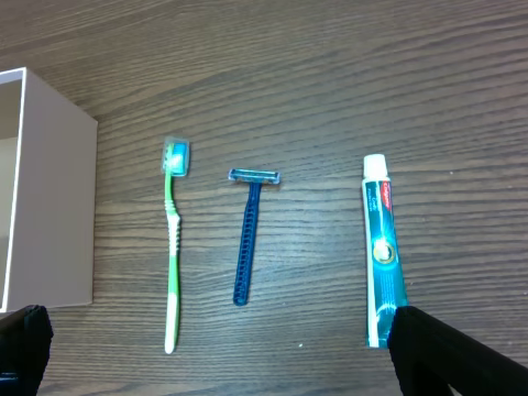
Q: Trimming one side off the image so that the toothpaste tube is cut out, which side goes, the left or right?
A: right
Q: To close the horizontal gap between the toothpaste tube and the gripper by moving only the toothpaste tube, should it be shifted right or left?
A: left
